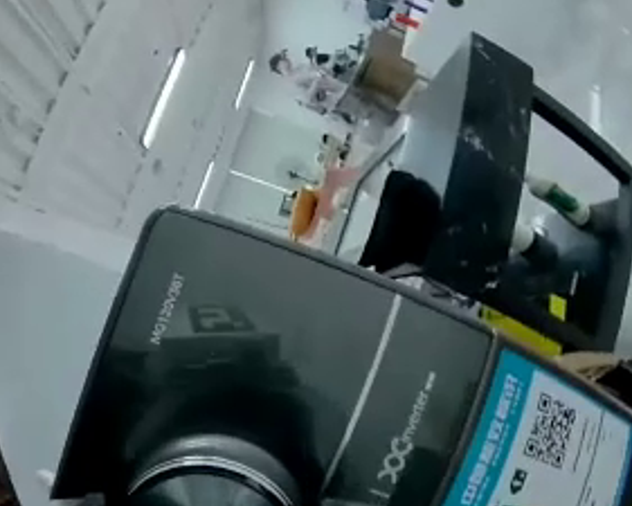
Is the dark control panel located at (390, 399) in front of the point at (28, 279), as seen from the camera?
yes

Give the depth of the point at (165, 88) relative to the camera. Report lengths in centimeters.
337.8 cm

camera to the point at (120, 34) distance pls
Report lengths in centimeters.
241.9 cm

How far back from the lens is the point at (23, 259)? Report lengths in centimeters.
138.7 cm

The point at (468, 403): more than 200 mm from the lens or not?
no

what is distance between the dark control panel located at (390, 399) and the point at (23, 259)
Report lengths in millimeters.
2008 mm

